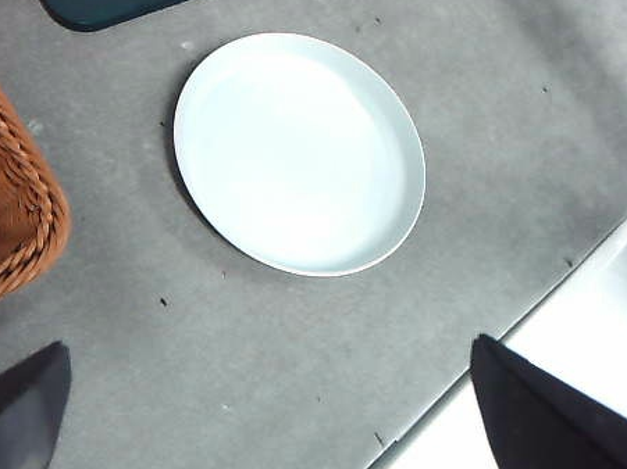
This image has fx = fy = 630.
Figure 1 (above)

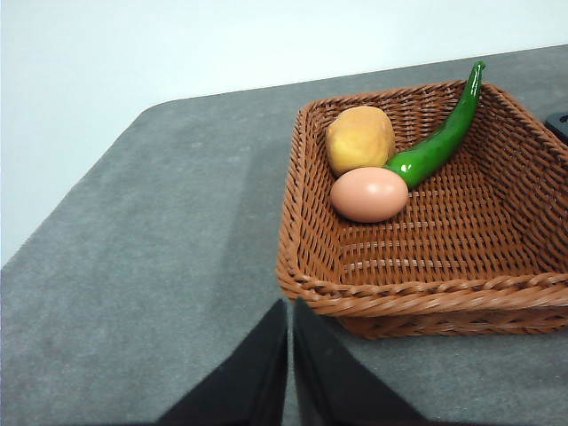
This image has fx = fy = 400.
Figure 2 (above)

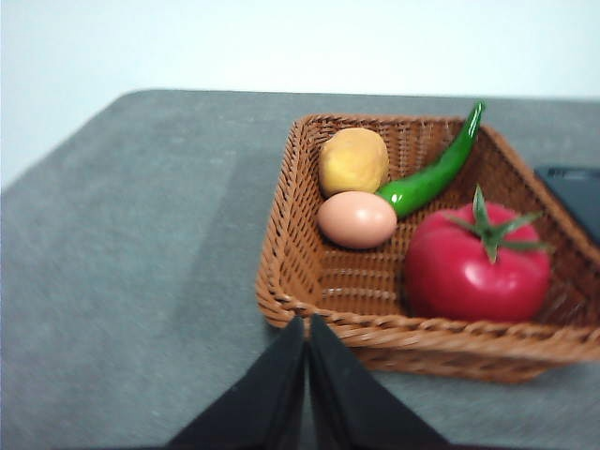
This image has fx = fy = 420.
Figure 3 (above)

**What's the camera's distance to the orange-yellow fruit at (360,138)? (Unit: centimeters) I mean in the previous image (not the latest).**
34.2

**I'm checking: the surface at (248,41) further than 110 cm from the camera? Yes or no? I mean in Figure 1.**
No

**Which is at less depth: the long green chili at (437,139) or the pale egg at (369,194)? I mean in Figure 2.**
pale egg

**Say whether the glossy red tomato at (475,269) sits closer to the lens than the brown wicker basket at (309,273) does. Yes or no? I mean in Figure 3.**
Yes

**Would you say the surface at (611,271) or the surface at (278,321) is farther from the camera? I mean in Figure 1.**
surface at (611,271)

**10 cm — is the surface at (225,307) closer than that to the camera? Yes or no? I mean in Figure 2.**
No

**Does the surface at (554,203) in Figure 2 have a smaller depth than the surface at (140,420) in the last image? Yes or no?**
No

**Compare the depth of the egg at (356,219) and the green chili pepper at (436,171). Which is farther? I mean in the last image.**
green chili pepper

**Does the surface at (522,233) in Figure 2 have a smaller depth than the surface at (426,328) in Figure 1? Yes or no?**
Yes

